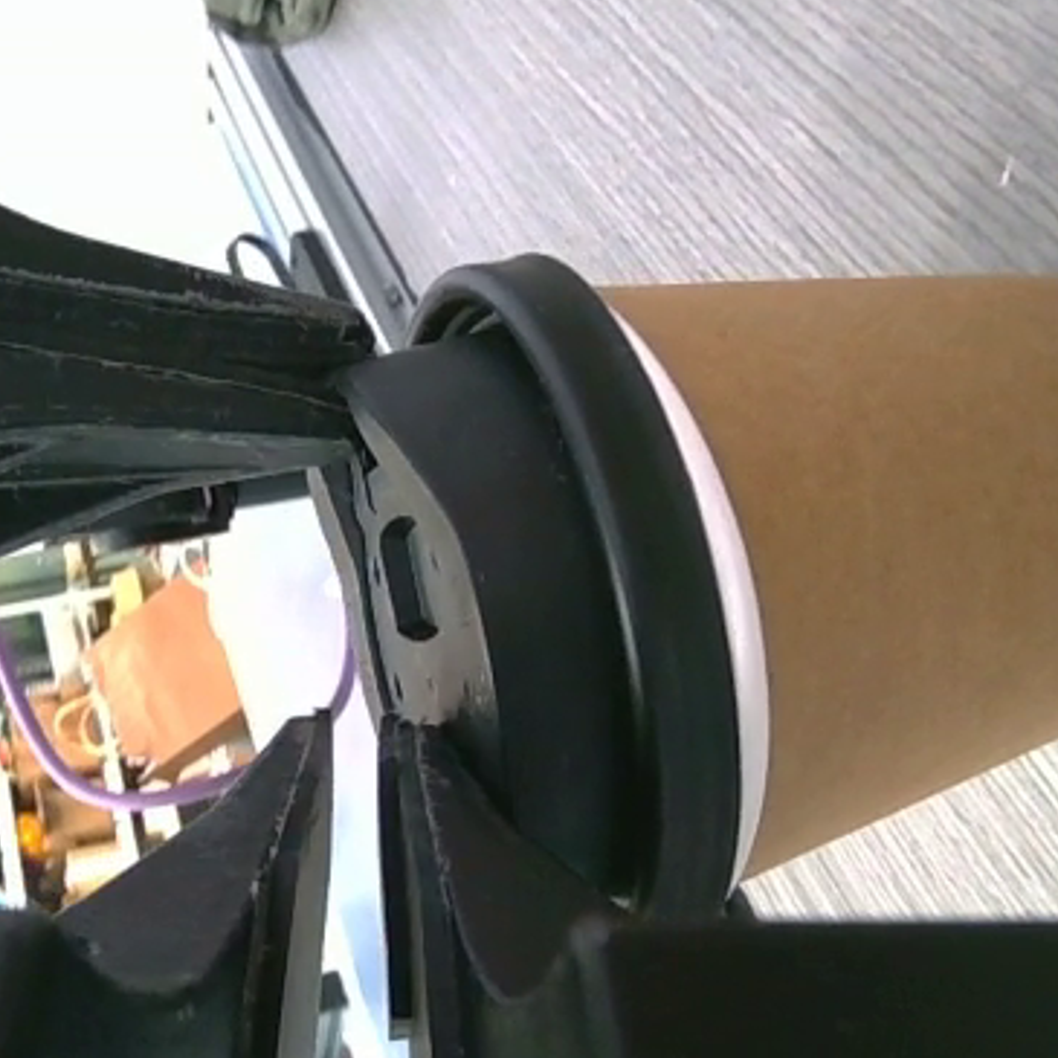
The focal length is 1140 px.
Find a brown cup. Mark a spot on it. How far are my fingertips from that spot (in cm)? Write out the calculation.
Where the fingertips would meet: at (359, 739), depth ~ 14.9 cm
Brown cup: at (992, 494), depth ~ 11.7 cm
Ahead = object depth - fingertip depth = 11.7 - 14.9 = -3.2 cm
Right of the fingertips ~ 6.6 cm
Down from the fingertips ~ -2.9 cm
Total distance = sqrt(ahead**2 + right**2 + down**2) = sqrt((-3.2)**2 + 6.6**2 + (-2.9)**2) = 7.9 cm
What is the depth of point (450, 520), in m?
0.110
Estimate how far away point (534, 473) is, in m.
0.111
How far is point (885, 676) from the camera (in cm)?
11.2
